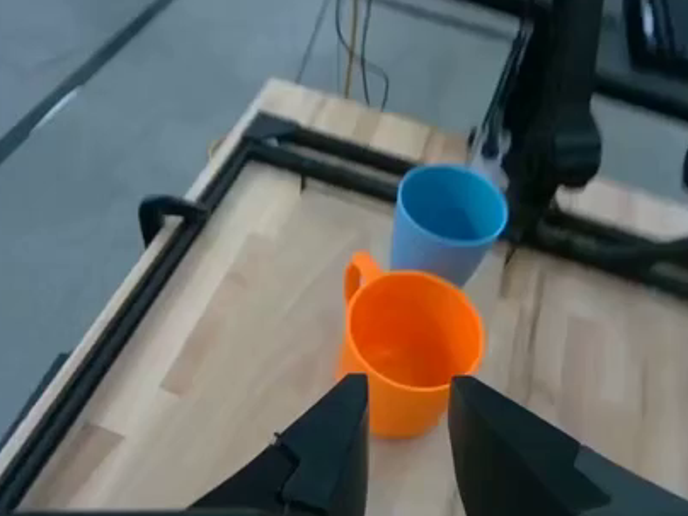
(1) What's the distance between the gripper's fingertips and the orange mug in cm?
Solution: 39.1
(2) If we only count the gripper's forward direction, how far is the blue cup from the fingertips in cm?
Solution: 33.6
